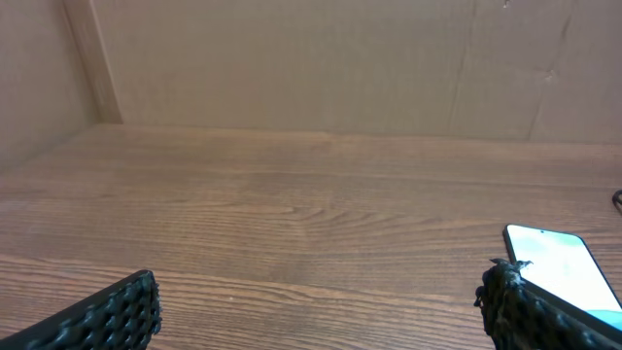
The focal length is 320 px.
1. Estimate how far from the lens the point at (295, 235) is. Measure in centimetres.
36.4 centimetres
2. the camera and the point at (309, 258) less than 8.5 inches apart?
no
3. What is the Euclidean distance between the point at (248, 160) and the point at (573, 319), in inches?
19.2 inches
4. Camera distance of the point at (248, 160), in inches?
20.6 inches
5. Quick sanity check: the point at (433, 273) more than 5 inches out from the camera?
yes
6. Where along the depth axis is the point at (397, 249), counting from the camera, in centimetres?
34.3 centimetres
